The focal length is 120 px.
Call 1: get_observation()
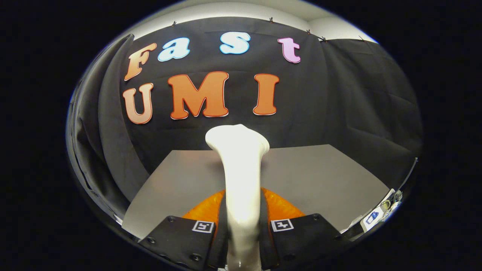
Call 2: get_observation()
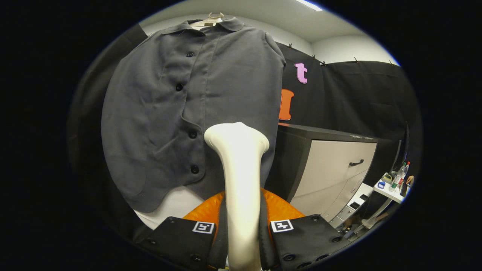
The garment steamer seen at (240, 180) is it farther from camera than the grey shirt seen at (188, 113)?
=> no
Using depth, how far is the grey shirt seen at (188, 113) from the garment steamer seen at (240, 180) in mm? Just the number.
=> 167
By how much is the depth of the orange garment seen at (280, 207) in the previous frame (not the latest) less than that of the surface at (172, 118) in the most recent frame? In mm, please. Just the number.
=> 100
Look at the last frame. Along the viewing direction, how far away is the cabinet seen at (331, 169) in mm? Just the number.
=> 244
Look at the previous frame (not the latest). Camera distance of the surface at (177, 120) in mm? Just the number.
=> 707
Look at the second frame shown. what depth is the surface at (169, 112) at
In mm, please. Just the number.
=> 193
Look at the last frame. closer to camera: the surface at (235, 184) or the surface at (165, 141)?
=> surface at (235, 184)
